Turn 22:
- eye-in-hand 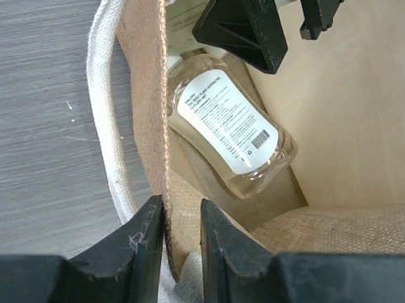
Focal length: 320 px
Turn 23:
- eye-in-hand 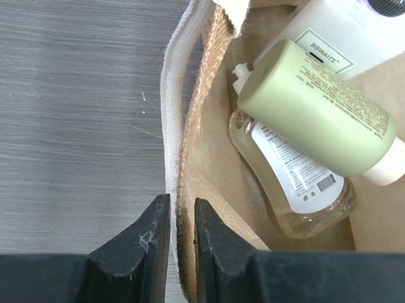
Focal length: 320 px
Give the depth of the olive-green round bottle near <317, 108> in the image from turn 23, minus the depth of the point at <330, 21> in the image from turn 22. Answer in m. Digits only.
0.064
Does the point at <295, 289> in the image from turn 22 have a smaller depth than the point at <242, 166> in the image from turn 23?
Yep
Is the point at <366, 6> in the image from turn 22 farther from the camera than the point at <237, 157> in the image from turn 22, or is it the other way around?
point at <237, 157> in the image from turn 22
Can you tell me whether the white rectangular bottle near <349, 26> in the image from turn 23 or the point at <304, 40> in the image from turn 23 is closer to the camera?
white rectangular bottle near <349, 26> in the image from turn 23
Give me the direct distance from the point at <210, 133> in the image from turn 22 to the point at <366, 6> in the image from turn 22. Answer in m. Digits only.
0.169
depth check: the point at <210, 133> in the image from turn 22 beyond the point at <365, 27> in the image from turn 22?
Yep
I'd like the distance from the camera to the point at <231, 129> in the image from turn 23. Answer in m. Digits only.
0.340
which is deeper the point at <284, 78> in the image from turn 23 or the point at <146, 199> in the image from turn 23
point at <146, 199> in the image from turn 23
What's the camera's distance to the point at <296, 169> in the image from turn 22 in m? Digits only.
0.389
